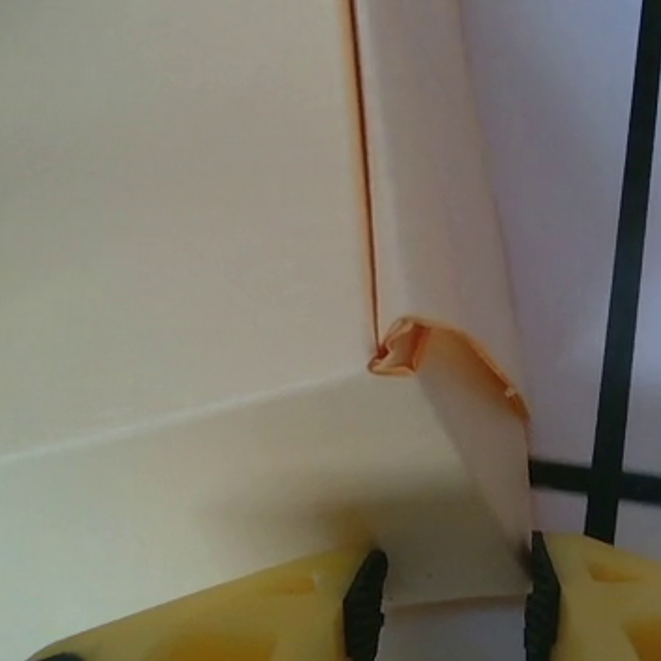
Please say distance from gripper finger tip until the paper box at (276, 345).
Close to 0.039 m.
